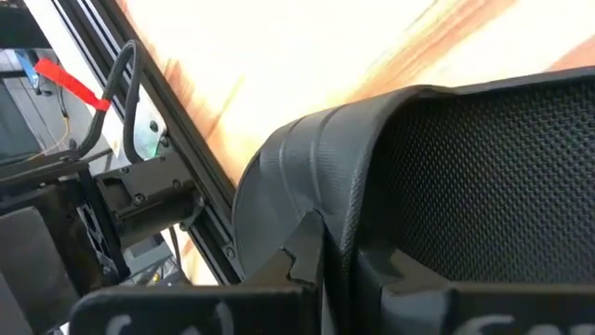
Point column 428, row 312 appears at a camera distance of 40 mm.
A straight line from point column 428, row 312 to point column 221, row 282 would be 255 mm long.
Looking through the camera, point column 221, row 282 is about 266 mm away.
